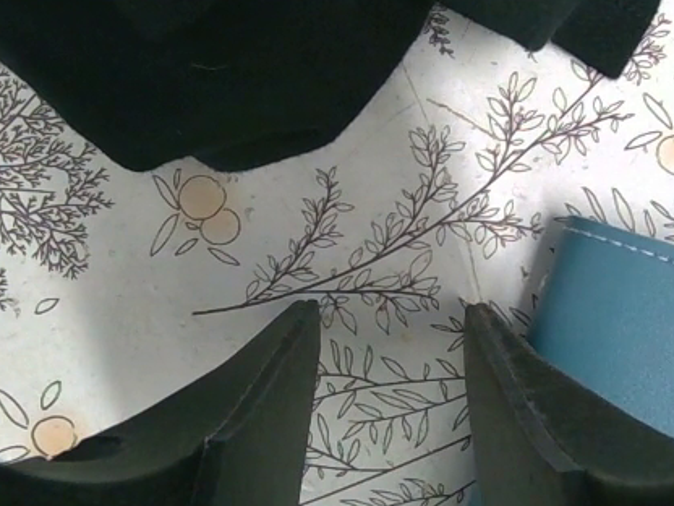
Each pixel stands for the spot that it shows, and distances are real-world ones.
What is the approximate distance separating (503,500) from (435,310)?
63 millimetres

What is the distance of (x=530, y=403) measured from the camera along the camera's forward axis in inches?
3.50

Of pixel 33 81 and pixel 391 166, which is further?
pixel 391 166

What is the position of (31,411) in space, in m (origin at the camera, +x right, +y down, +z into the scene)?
(-0.066, 0.034, 0.158)

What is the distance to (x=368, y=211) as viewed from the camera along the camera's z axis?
0.152 metres

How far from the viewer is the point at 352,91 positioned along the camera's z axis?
3.93 inches

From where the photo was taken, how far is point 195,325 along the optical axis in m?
0.155

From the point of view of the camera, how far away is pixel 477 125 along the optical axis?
0.491 ft

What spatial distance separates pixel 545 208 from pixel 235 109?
8.0 cm

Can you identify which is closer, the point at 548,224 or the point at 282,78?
the point at 282,78

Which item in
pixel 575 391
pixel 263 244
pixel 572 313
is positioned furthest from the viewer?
pixel 263 244

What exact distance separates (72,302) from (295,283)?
4.9 centimetres

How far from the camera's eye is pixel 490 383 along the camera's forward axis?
4.13 inches

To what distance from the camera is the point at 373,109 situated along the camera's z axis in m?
0.151

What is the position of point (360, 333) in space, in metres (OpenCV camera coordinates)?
(0.006, 0.017, 0.153)

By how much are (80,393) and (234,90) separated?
9.1 cm

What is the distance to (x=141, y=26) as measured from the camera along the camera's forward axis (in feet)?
0.290

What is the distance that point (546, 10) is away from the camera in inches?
4.10

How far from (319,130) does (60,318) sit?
8.7 cm

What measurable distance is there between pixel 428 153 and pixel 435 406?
55 millimetres

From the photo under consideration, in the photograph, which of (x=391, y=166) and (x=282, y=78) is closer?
(x=282, y=78)

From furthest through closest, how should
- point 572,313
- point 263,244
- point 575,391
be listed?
point 263,244 > point 572,313 > point 575,391

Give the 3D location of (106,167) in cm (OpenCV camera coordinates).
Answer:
(-4.9, -1.9, 15.5)
